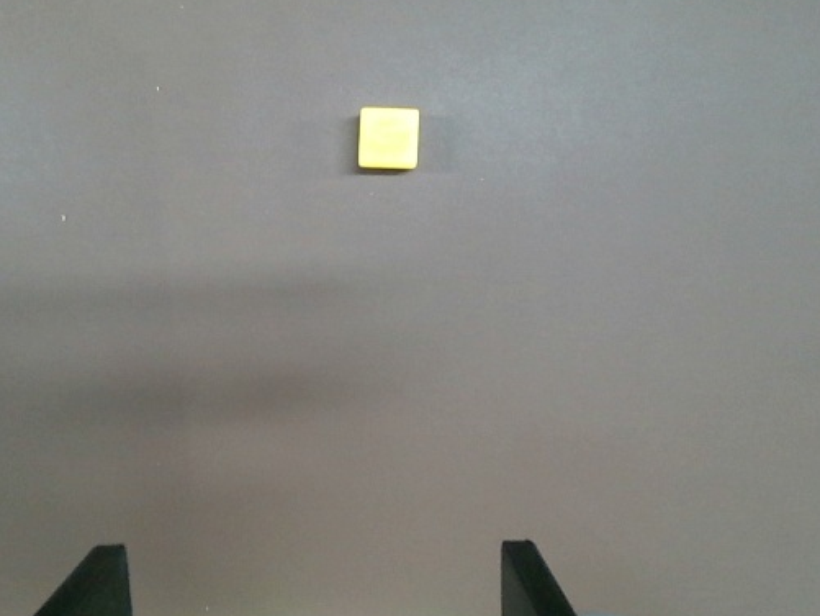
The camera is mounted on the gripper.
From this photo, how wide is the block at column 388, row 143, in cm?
Approx. 5.1 centimeters.

